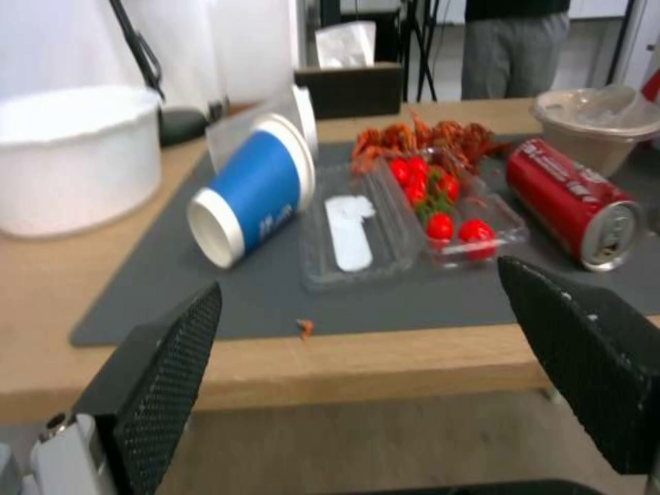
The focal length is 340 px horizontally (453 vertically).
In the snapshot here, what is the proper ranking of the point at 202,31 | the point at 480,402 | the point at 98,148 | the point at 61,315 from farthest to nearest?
the point at 480,402
the point at 202,31
the point at 98,148
the point at 61,315

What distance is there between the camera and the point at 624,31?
8.243 feet

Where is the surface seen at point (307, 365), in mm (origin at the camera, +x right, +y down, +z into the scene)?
(-15, 60, 241)

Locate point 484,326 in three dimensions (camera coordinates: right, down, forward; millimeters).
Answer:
(120, 42, 259)

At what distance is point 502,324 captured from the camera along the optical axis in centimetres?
25.9

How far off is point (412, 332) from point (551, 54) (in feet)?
4.470

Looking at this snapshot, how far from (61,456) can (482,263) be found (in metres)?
0.322

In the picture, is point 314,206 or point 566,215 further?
point 314,206

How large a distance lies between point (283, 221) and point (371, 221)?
9.7 cm

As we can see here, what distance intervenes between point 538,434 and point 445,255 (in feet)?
3.258

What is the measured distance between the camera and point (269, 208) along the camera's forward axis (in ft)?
1.089

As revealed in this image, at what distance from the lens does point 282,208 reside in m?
0.347

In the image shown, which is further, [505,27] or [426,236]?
[505,27]

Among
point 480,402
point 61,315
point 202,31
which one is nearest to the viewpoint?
point 61,315

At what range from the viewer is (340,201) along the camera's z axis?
1.348 feet

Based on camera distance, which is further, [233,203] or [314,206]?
[314,206]

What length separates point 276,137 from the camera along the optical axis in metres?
0.346

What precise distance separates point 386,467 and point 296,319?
787 millimetres

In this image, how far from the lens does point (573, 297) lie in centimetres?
8.8

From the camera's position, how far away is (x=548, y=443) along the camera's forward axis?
3.291 feet

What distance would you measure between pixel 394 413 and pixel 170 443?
105.1 cm

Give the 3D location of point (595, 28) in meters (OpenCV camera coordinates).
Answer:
(2.170, -1.381, 2.709)

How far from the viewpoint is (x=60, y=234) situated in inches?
14.95
